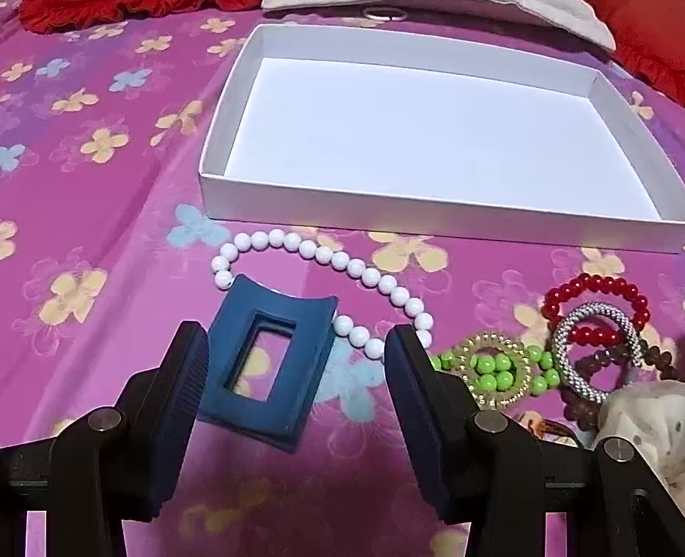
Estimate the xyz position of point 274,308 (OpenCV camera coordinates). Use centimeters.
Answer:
(-2.9, 1.3, 19.1)

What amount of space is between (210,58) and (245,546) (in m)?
0.381

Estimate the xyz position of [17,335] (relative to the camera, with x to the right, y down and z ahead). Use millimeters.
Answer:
(-165, 34, 189)

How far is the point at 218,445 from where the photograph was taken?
0.575 ft

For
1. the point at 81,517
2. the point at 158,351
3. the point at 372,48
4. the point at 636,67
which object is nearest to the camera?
the point at 81,517

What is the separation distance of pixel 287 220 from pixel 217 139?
68 mm

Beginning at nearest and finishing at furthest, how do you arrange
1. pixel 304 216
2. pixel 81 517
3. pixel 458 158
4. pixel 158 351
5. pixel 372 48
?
pixel 81 517
pixel 158 351
pixel 304 216
pixel 458 158
pixel 372 48

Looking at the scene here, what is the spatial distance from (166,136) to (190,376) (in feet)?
0.759

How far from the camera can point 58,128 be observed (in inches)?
11.46

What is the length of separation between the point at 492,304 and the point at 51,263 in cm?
24.3

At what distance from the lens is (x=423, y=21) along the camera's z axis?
1.480 feet

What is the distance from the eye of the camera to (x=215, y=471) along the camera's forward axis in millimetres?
169

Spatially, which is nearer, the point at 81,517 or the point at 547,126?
the point at 81,517

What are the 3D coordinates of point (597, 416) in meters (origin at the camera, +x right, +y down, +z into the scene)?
(0.124, 0.069, 0.187)

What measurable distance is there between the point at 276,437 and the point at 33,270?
0.550ft

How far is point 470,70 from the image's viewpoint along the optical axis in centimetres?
36.9

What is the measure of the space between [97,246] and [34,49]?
1.150 feet

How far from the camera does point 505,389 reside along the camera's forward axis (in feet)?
0.641

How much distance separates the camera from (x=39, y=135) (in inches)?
11.17

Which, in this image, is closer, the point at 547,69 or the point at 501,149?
the point at 501,149

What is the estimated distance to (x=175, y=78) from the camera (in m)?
0.338

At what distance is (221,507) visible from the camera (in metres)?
0.160

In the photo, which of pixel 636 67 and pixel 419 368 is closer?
pixel 419 368
